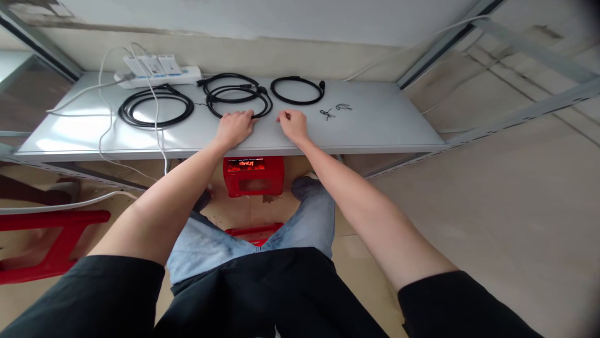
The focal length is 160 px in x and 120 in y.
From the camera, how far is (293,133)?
37.0cm

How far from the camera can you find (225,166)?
643mm

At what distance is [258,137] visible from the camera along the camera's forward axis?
410 mm

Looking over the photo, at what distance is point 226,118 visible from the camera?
36.4 cm

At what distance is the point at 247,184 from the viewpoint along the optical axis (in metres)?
1.018

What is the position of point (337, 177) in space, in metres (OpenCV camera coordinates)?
(0.062, 0.019, 0.283)

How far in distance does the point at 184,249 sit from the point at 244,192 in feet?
1.686

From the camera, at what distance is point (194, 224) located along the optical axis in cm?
47.1

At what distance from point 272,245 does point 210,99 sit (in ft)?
2.022

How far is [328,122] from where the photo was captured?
0.485 meters

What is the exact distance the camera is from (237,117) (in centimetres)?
35.6

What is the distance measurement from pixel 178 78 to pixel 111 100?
19.3 centimetres

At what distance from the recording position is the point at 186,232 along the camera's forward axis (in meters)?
0.437

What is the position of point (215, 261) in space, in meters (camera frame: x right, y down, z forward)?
(-0.231, 0.334, 0.413)

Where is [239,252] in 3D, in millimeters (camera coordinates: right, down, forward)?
(-184, 333, 463)
